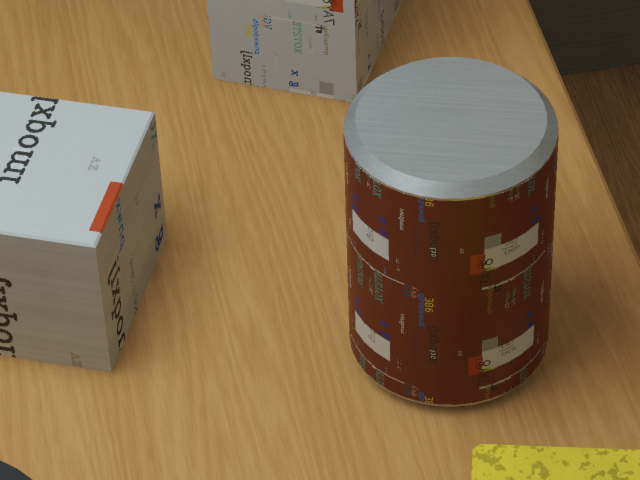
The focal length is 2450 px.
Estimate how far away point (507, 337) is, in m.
0.87
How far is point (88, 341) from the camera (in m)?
0.90
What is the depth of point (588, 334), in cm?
91.9
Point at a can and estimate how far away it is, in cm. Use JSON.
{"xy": [450, 229], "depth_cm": 82.8}
